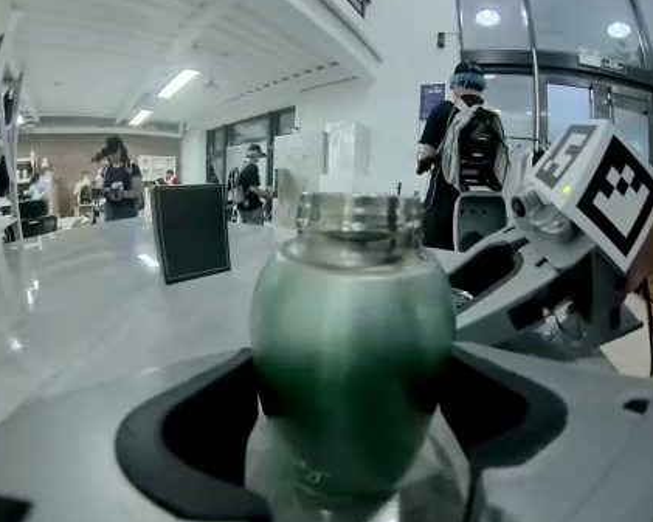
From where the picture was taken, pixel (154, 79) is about 2.53 m away.
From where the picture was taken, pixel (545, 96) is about 1.62 m away.
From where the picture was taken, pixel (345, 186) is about 2.62 m away.
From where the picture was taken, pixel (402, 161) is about 2.61 m away.
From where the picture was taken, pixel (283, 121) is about 3.87 m away.
